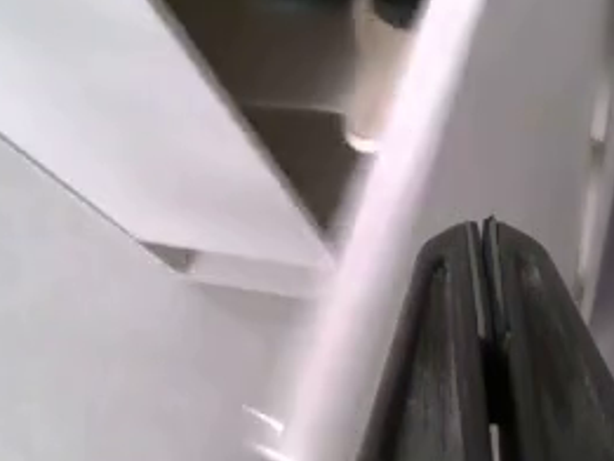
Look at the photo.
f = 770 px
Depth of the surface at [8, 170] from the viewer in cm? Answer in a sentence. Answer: In this image, the depth of the surface at [8, 170] is roughly 124.2 centimeters.
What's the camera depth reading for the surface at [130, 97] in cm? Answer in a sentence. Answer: The surface at [130, 97] appears at a camera distance of 65.2 centimeters.
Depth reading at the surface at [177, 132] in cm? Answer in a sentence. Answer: Measured from the camera, the surface at [177, 132] is 69.3 centimeters away.
